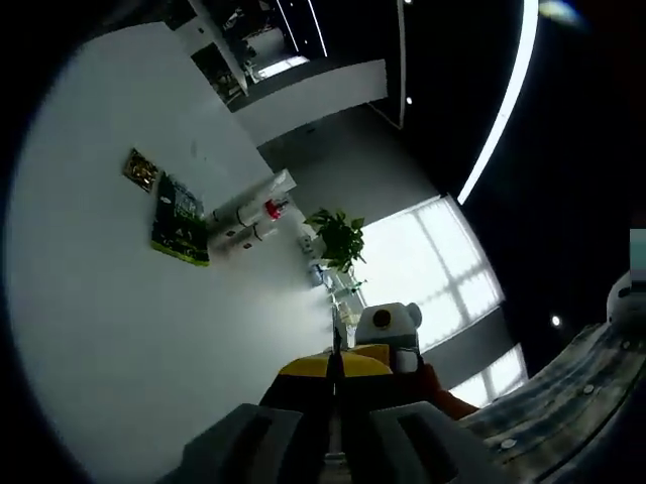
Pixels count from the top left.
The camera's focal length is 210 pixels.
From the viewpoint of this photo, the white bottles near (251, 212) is 0.33 metres away.
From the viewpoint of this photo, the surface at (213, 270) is 0.32 metres away.
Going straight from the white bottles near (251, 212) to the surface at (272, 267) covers 0.30 metres.
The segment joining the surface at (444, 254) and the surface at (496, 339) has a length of 1.38 metres.
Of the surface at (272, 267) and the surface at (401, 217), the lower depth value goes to the surface at (272, 267).
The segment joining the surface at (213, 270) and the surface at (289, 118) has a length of 2.72 metres.
